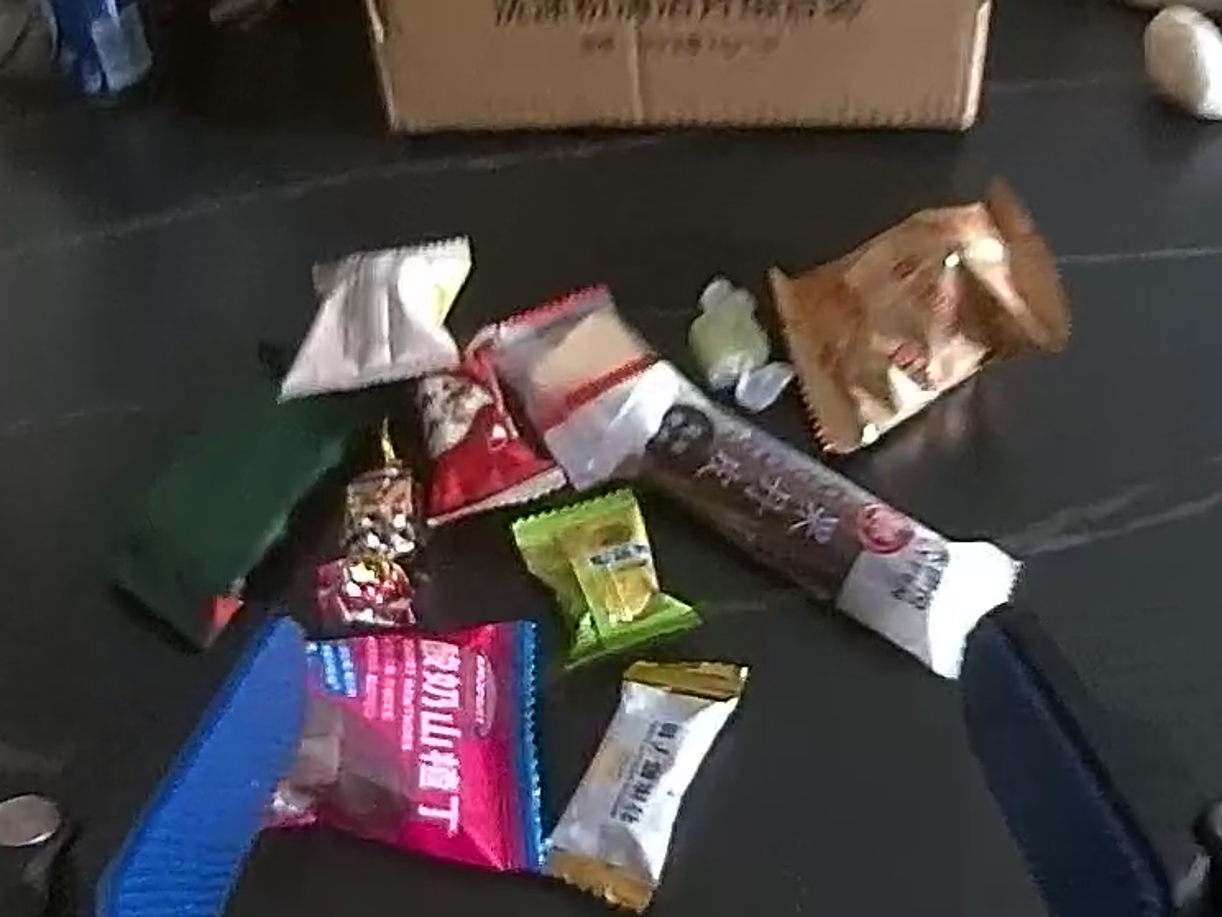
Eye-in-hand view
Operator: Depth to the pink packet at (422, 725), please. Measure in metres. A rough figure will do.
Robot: Approximately 0.19 metres.
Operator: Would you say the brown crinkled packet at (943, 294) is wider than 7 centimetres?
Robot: no
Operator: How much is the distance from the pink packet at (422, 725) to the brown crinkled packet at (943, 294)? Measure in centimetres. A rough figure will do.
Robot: Around 17 centimetres, point to point.
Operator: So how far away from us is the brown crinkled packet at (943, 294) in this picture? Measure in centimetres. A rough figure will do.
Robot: I'd estimate 26 centimetres.
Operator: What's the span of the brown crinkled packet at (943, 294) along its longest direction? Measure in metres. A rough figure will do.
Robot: About 0.08 metres, I think.
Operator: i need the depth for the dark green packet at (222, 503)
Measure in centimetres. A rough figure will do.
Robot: Close to 25 centimetres.
